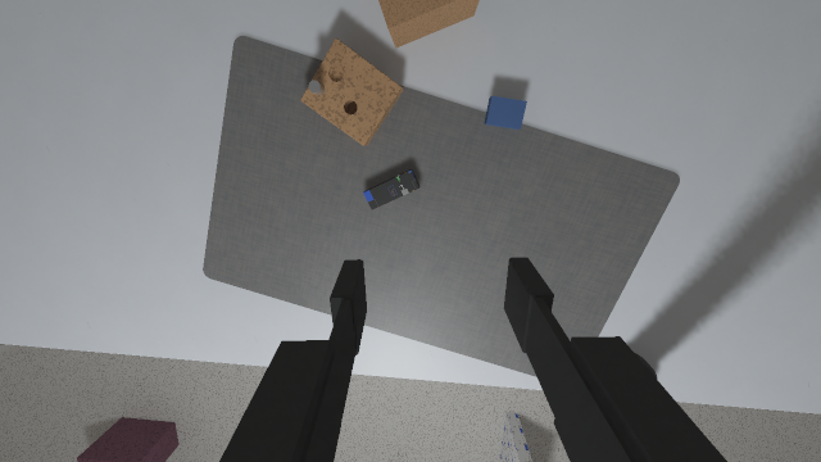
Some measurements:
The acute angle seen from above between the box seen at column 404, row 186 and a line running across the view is 25 deg.
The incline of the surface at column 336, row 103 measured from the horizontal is 1 deg.
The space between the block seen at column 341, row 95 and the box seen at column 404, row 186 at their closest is 5 cm.
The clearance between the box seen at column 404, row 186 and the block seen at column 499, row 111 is 11 cm.
